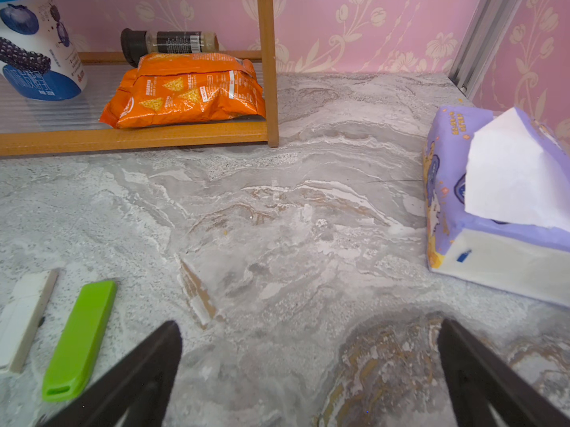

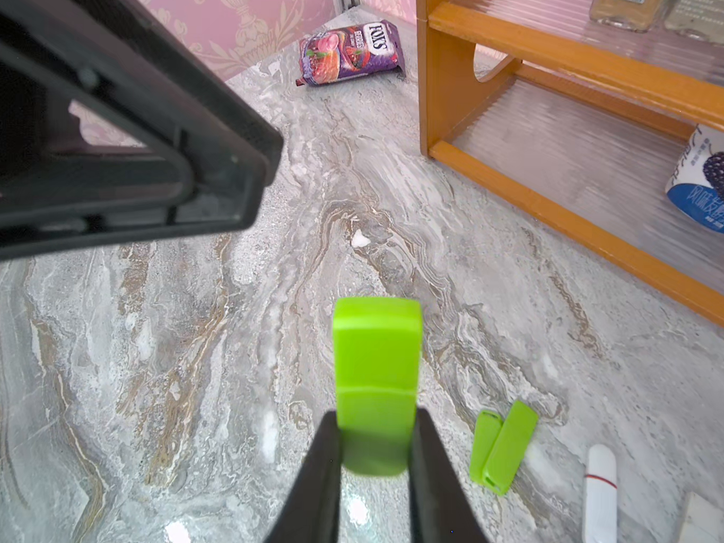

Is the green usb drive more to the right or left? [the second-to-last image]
left
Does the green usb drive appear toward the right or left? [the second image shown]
right
